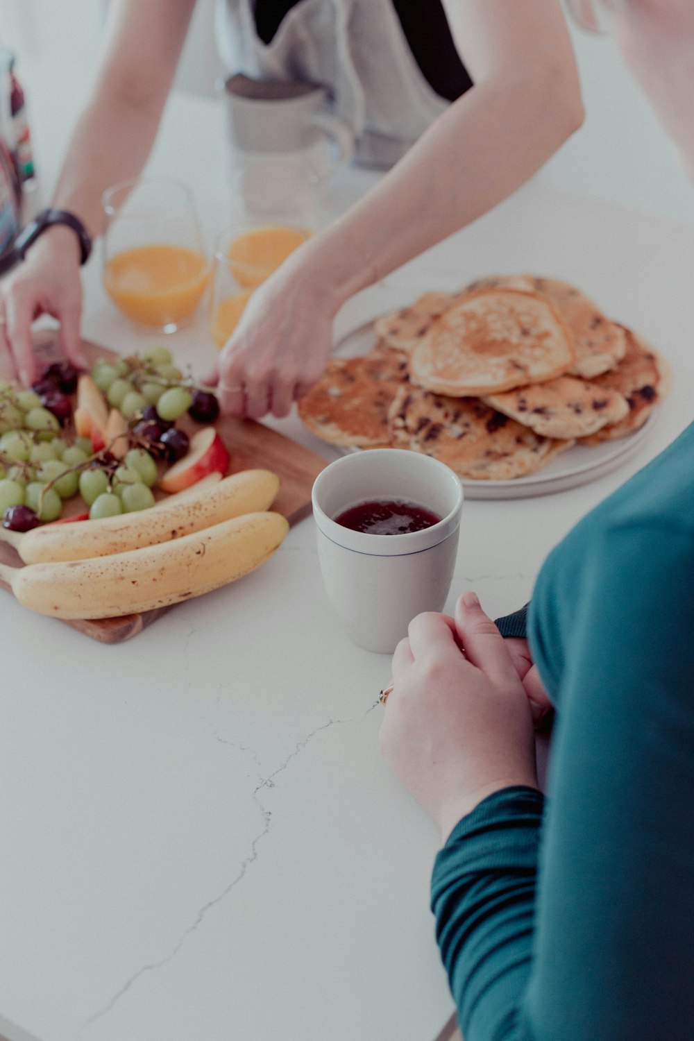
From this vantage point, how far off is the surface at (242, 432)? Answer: About 40.0 in
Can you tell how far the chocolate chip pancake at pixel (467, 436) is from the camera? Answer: About 39.3 in
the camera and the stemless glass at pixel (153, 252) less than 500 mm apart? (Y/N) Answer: N
